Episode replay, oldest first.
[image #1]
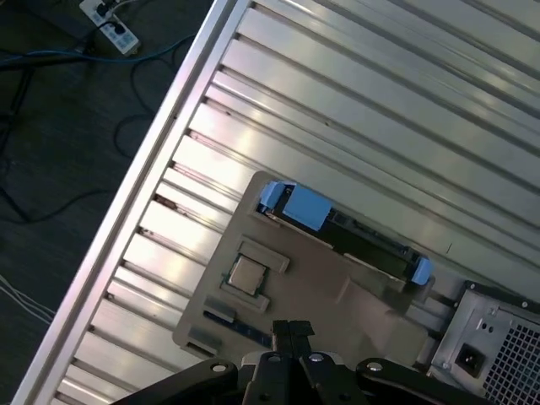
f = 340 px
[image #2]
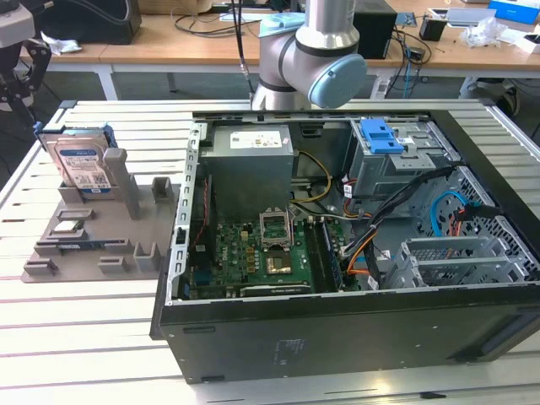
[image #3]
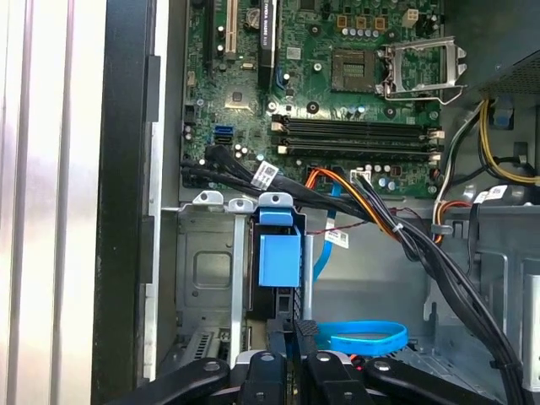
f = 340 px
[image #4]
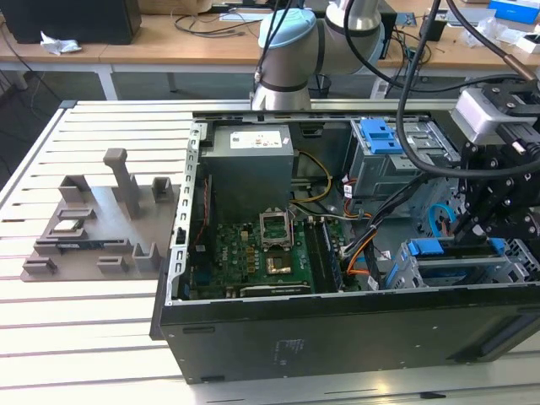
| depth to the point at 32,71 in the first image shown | 1.136m |
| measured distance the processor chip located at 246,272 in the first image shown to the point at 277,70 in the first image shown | 0.224m |
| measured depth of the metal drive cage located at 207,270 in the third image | 0.321m |
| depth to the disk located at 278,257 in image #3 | 0.170m |
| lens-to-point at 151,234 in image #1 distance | 0.367m |
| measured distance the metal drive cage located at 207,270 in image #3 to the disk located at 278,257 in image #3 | 0.168m |
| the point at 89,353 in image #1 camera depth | 0.361m |
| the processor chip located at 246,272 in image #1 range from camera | 0.350m |
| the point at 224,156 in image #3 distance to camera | 0.256m |
